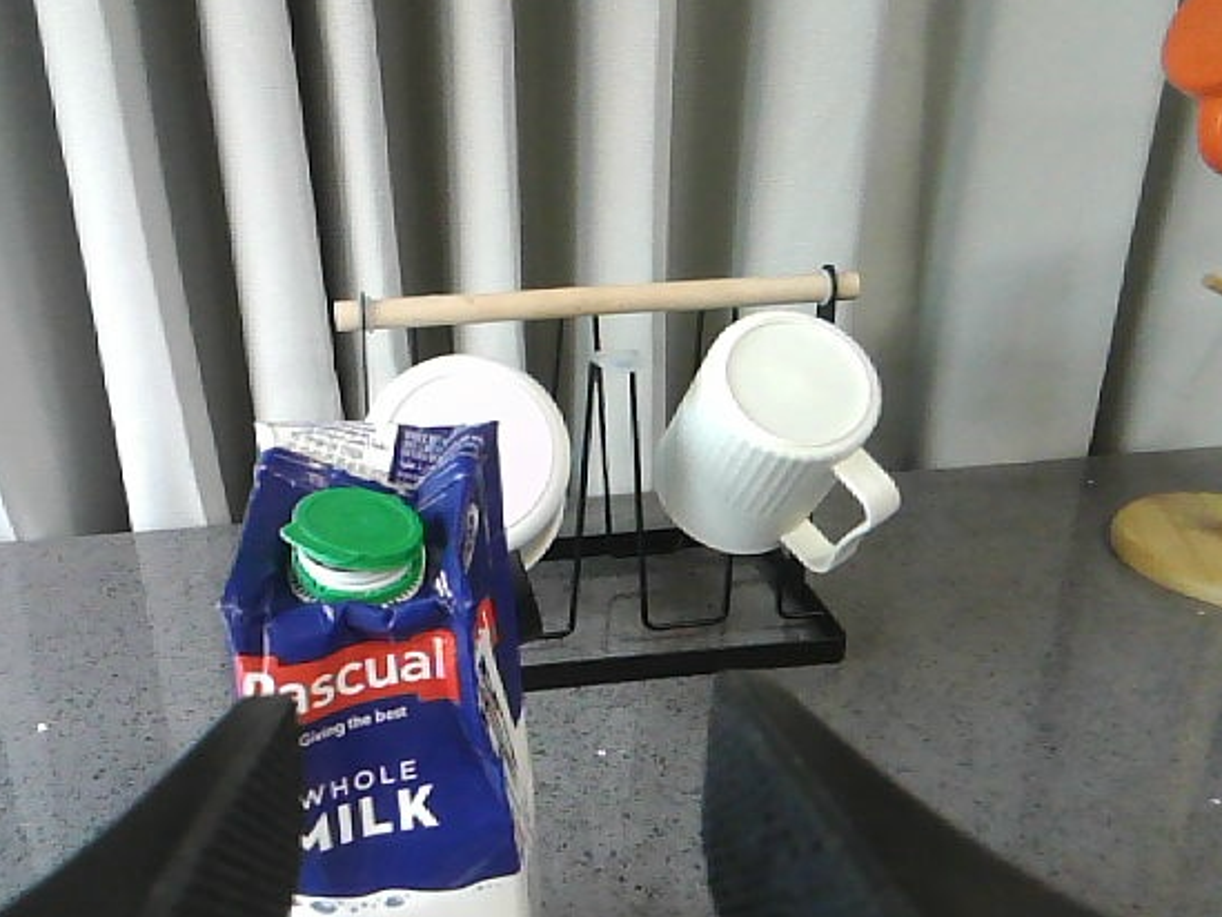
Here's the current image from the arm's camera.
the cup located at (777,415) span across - 4 inches
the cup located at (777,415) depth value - 18 inches
